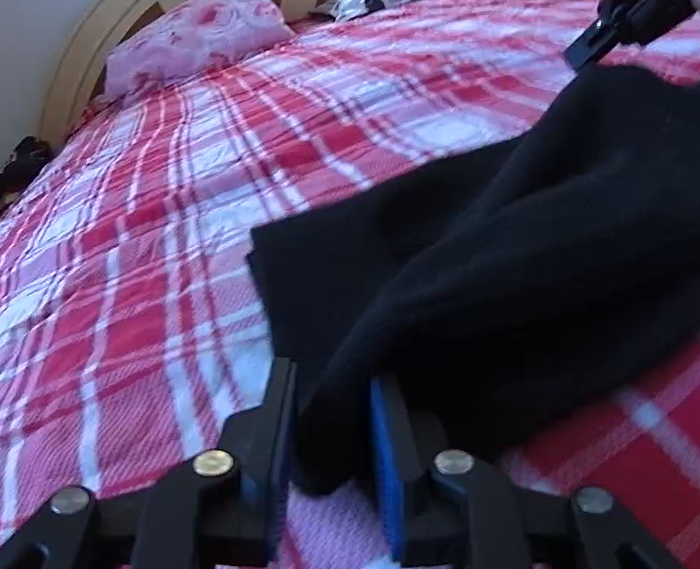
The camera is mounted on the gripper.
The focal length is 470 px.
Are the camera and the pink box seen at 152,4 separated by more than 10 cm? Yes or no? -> no pink box in this image
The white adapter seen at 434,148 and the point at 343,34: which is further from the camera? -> not in the image
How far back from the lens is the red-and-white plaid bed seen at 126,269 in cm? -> 25.8 cm
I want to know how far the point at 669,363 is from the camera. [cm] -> 11.9 cm
